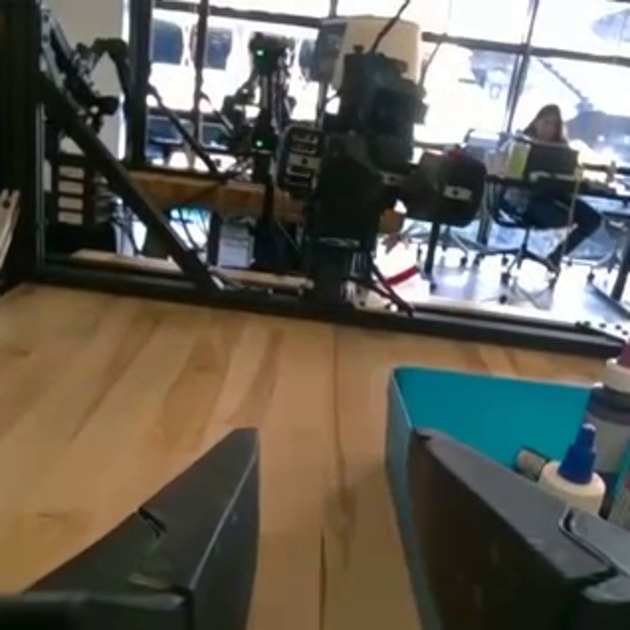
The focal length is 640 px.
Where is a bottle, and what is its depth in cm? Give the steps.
Pixel: (573, 484)
Endpoints: (565, 456), (604, 492)
Apparent size = sqrt((604 - 565)^2 + (492 - 456)^2) = 53 px
Actual size: about 2.2 cm
Depth = focal length * actual size / apparent size = 640 * 2.2 / 53 = 26.6 cm
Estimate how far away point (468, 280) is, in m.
3.540
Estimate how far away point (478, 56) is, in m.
3.733
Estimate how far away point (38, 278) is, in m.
0.763
